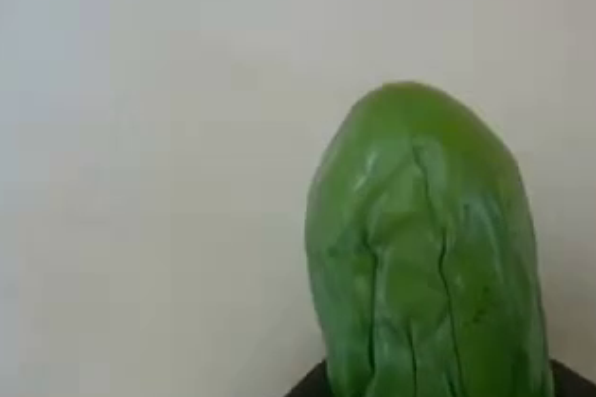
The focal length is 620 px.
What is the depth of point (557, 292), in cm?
11.3
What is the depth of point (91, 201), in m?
0.118
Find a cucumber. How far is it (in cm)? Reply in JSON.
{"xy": [422, 250], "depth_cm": 7.7}
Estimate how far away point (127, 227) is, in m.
0.117
